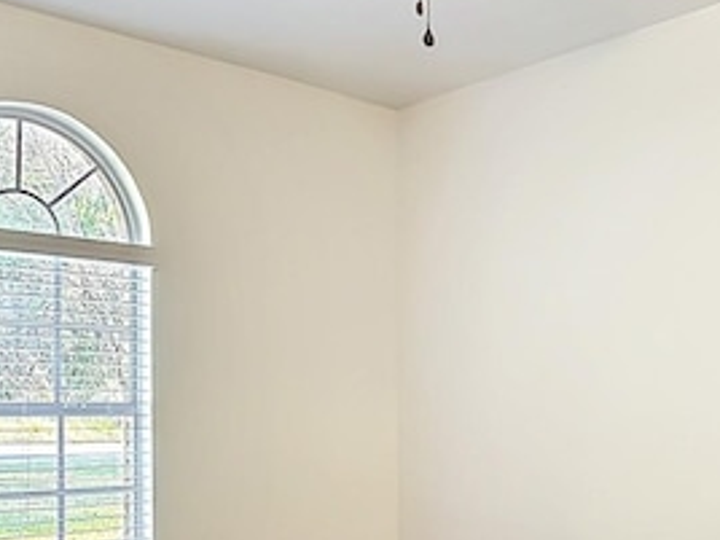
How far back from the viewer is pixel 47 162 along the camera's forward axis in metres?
3.79

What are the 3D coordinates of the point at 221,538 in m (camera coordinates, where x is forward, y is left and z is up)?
(3.98, 0.57, -1.12)

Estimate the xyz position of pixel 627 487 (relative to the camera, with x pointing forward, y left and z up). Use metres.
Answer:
(3.63, -1.03, -0.84)

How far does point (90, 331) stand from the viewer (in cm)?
376

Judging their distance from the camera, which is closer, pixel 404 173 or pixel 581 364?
pixel 581 364

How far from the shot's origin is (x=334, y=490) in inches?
173

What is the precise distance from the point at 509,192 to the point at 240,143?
46.0 inches

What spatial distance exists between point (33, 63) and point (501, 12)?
171cm

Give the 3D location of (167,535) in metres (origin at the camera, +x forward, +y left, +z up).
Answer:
(3.83, 0.76, -1.06)

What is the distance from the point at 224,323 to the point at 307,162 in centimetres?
87

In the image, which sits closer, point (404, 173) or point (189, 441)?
point (189, 441)

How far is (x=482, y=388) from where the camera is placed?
4275 mm

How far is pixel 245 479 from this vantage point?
410cm

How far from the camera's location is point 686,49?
3643 millimetres

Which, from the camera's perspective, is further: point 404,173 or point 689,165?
point 404,173

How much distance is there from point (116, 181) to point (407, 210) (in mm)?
1440

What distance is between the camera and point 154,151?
13.1 ft

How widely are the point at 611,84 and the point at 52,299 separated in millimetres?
2295

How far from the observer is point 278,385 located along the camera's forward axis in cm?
426

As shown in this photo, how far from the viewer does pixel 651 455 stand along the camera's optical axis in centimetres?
356

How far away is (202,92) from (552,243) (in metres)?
1.57
